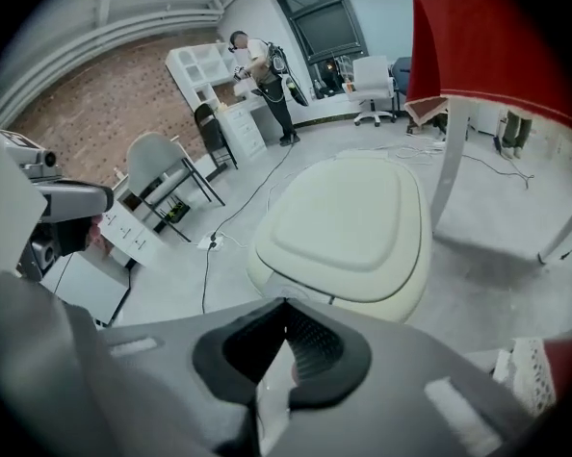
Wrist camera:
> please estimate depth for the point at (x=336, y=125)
1.73 m.
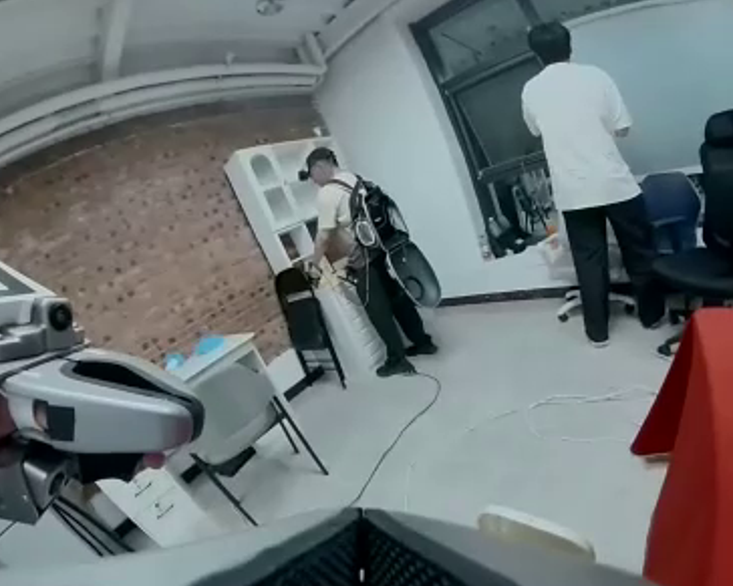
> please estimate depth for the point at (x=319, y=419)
1.91 m.
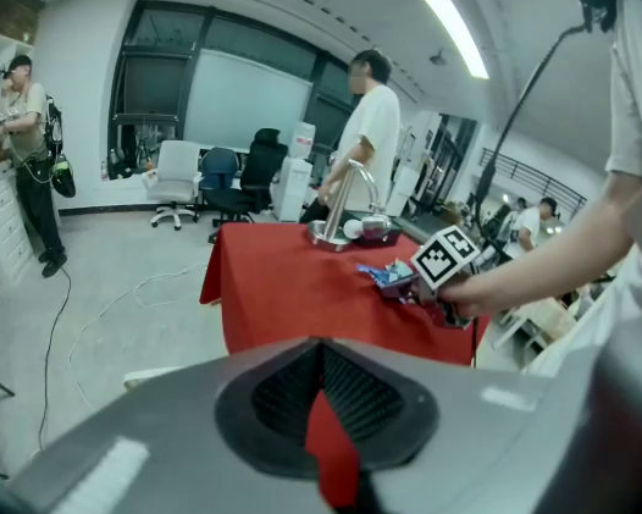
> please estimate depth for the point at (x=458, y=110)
2.33 m.
